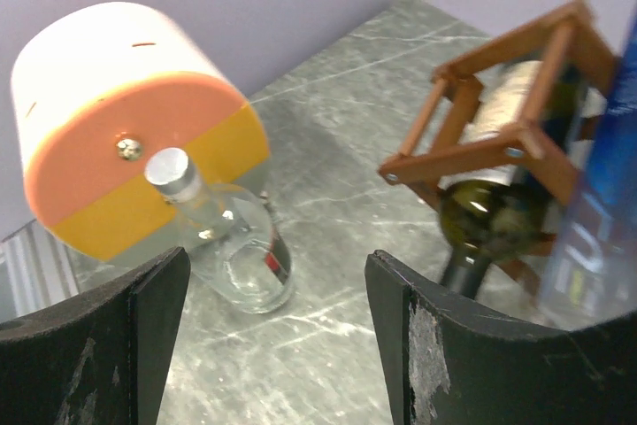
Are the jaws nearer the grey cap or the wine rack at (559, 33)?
My pick is the grey cap.
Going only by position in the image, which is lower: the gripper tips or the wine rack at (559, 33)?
In the image, the gripper tips appear lower than the wine rack at (559, 33).
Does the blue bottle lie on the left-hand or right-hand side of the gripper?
Confirmed: right.
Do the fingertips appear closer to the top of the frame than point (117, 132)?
No.
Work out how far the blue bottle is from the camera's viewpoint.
Somewhere near 18.7 centimetres.
